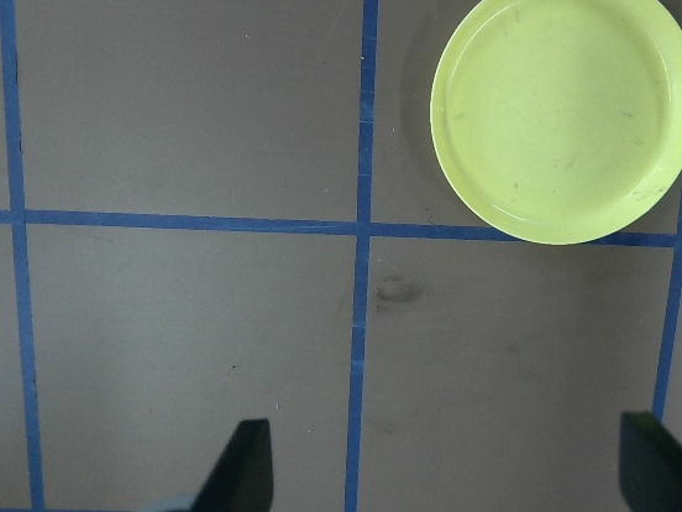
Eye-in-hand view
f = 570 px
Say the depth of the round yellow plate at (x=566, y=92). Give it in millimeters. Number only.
399
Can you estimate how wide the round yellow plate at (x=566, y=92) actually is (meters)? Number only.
0.184
